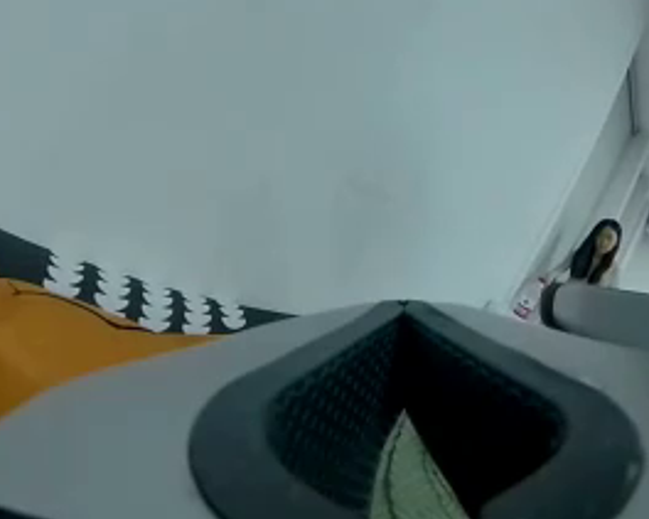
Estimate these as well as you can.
* **measured depth of the spot at [67, 47] (centimetres):** 35.3
* **less depth (the spot at [451, 247] vs the spot at [546, 200]):** spot at [451, 247]
* **d(the spot at [153, 303], the spot at [468, 84]) (centimetres):** 74.6
* **dist the spot at [451, 247] to the spot at [546, 200] (centimetres):** 62.1
* **the spot at [468, 84] depth from viewpoint (centimetres):** 72.6
* **lens-to-spot at [512, 119] distance (centimetres):** 89.6
* **camera range to the spot at [153, 303] (centimetres):** 55.0
